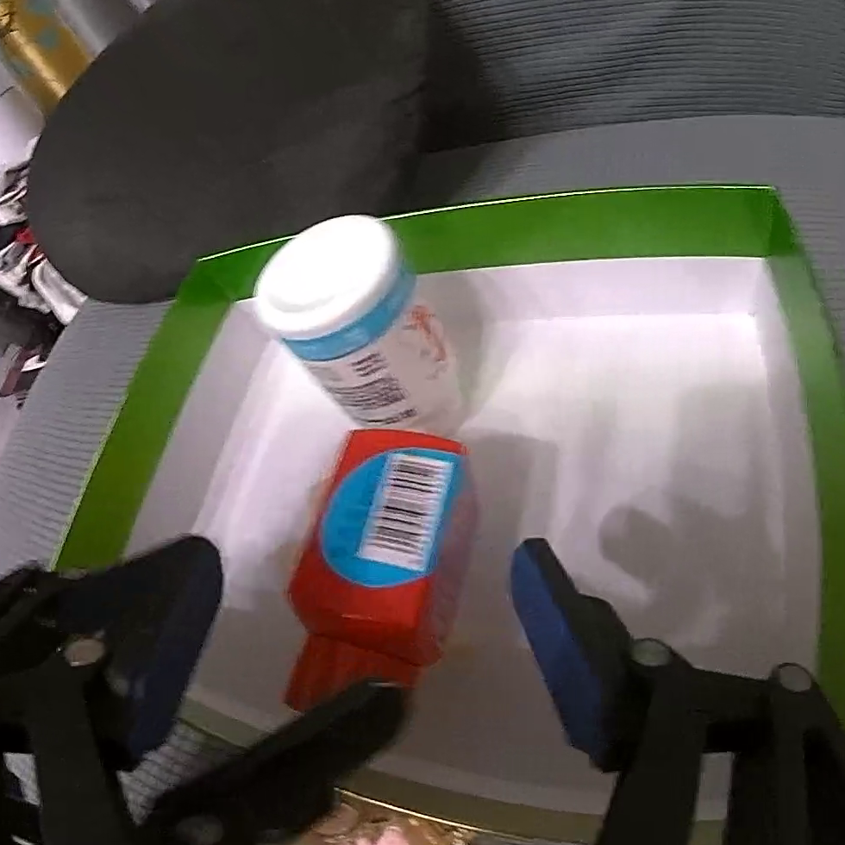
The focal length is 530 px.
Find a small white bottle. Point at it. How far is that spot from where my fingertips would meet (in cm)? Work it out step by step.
Where the fingertips would meet: at (375, 558), depth ≈ 12.9 cm
Small white bottle: at (336, 293), depth ≈ 15.8 cm
Forward = object depth - fingertip depth = 15.8 - 12.9 = 2.9 cm
Right of the fingertips ≈ -1.2 cm
Down from the fingertips ≈ -7.3 cm
Total distance = √(forward² + right² + down²) = √(2.9² + (-1.2)² + (-7.3)²) = 7.9 cm
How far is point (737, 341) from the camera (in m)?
0.183
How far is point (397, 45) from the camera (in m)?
0.220
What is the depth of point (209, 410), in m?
0.267
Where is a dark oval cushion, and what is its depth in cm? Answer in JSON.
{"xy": [260, 103], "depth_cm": 27.0}
